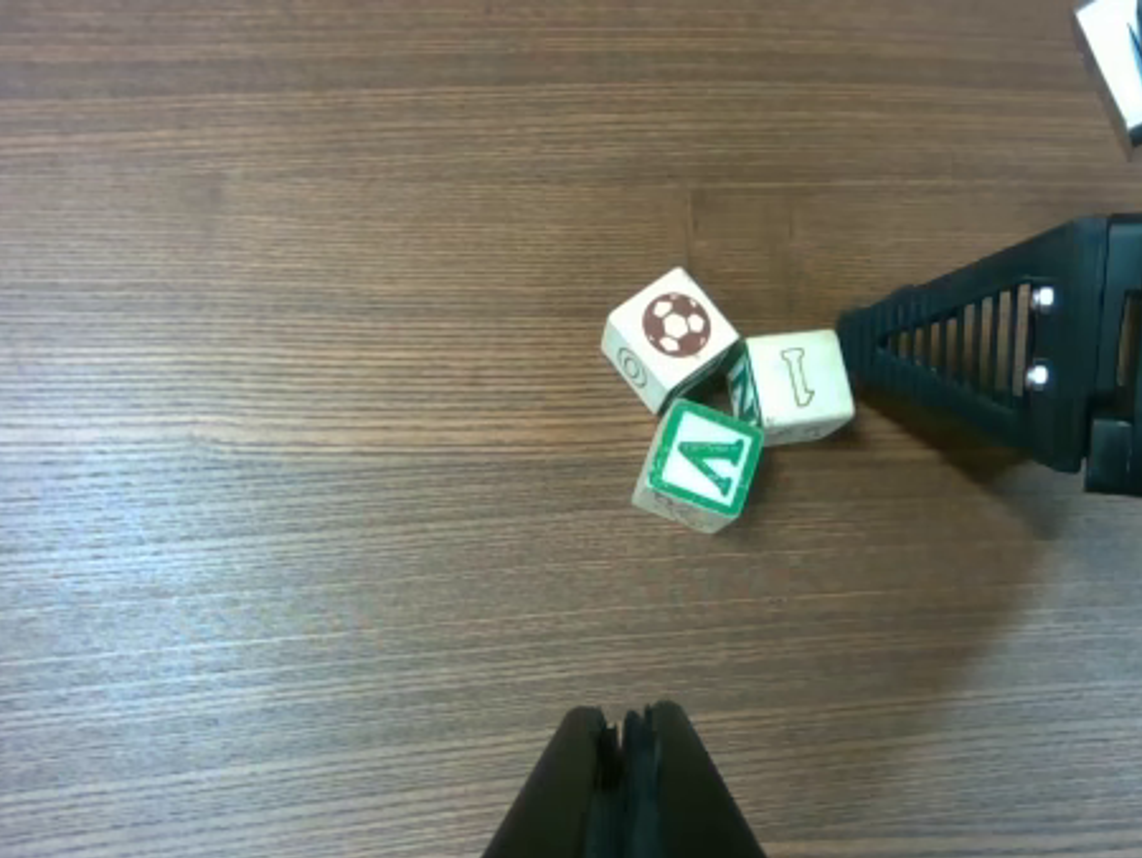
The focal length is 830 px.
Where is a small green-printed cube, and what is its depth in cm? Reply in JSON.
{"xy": [696, 473], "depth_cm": 24.4}
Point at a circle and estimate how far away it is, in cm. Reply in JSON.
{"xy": [673, 316], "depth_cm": 25.5}
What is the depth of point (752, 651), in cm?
26.3
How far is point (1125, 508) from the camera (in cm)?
29.1
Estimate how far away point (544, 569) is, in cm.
26.1
